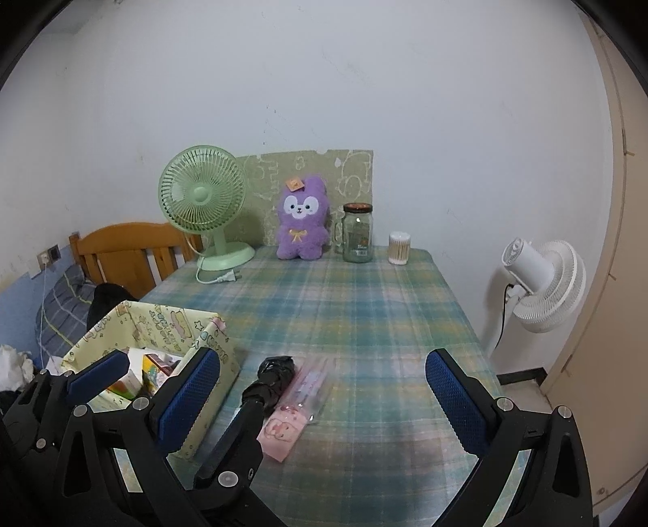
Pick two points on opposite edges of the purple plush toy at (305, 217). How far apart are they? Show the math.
Physical span: about 12.4 cm
Endpoints: (278, 217), (326, 217)
Apparent span = 326 - 278 = 48 px
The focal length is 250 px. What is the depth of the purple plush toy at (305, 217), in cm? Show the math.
Depth = focal length * physical span / apparent span = 250 * 12.4 / 48 = 64.6 cm
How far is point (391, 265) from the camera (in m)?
0.601
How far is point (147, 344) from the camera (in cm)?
32.1
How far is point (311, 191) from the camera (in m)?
0.624
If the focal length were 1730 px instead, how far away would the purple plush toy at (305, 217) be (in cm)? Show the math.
Depth = focal length * physical span / apparent span = 1730 * 12.4 / 48 = 446.9 cm
